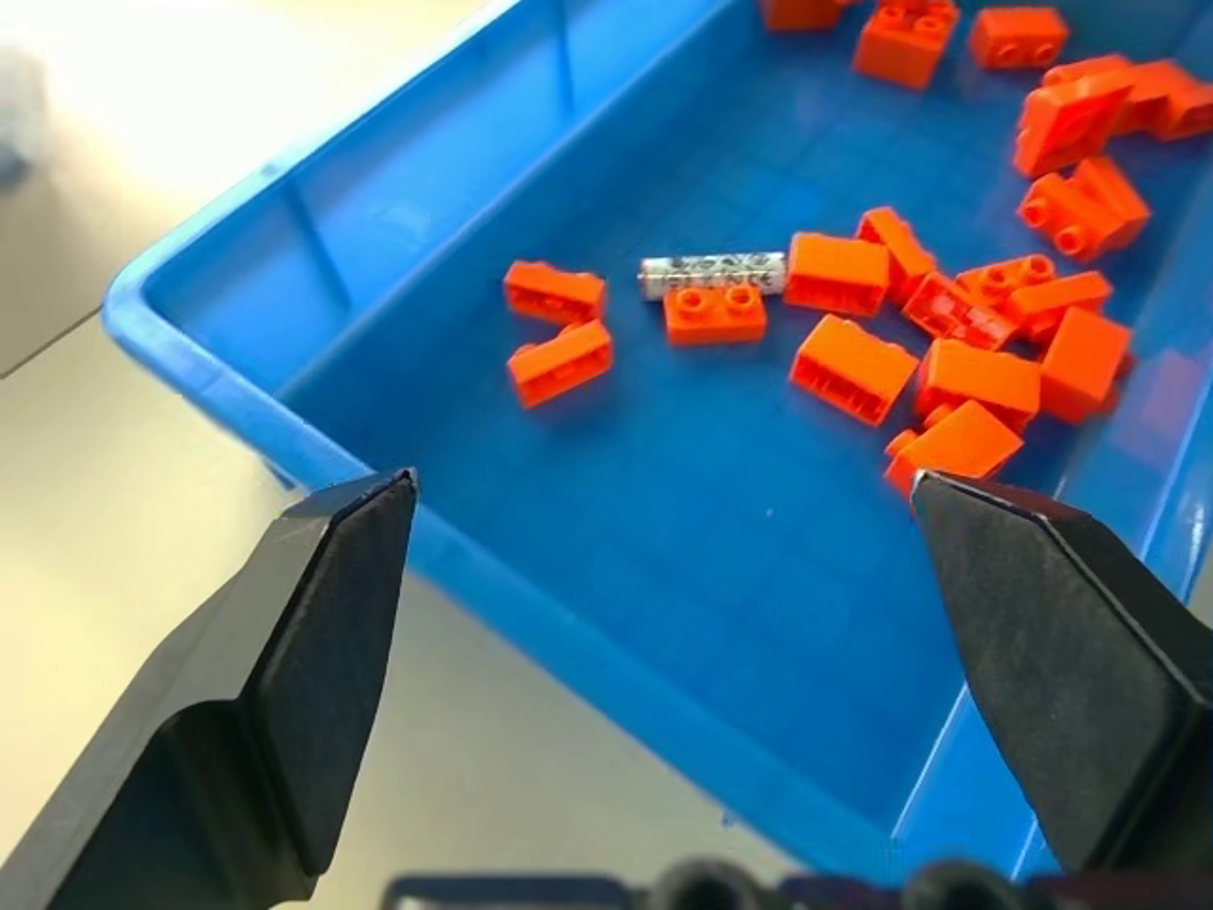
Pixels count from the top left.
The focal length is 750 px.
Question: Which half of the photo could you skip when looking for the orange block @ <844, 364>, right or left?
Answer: left

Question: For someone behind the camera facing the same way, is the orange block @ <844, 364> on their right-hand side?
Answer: yes

